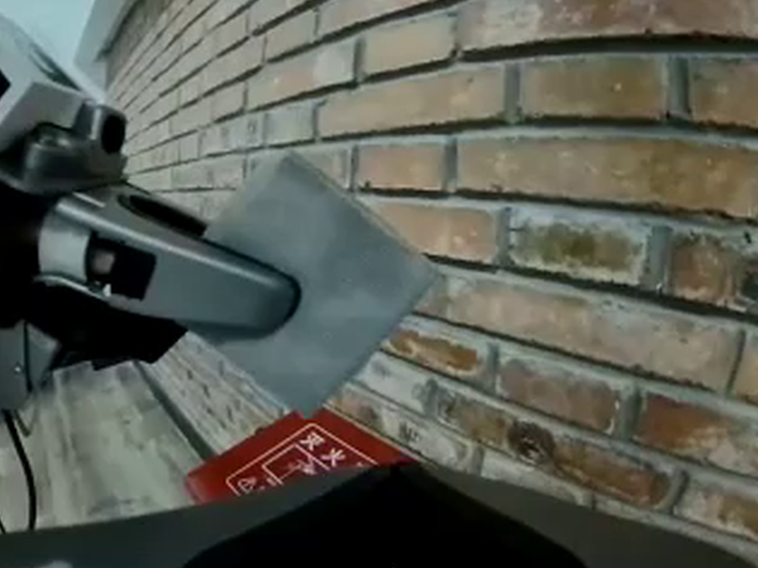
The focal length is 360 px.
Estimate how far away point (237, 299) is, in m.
0.14
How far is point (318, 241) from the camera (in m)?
0.16
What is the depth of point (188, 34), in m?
0.60
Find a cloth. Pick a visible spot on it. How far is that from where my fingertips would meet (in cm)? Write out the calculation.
Where the fingertips would meet: at (380, 466), depth ≈ 10.7 cm
Cloth: at (316, 275), depth ≈ 15.9 cm
Ahead = object depth - fingertip depth = 15.9 - 10.7 = 5.2 cm
Right of the fingertips ≈ -3.1 cm
Down from the fingertips ≈ -6.2 cm
Distance = sqrt(ahead^2 + right^2 + down^2) = sqrt(5.2^2 + (-3.1)^2 + (-6.2)^2) = 8.7 cm
